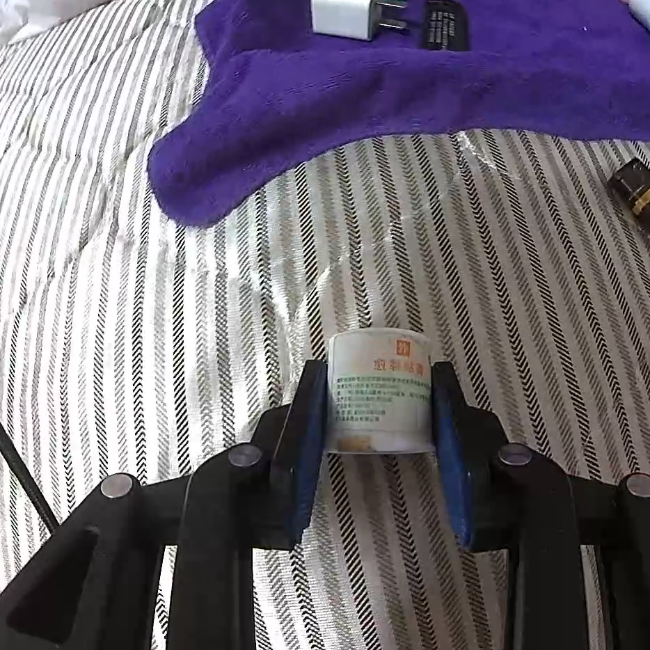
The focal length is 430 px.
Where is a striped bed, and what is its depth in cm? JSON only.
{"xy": [105, 269], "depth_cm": 13.9}
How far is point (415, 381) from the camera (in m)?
0.103
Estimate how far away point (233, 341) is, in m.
0.130
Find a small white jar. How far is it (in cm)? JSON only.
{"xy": [376, 387], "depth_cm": 10.0}
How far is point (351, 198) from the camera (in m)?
0.155
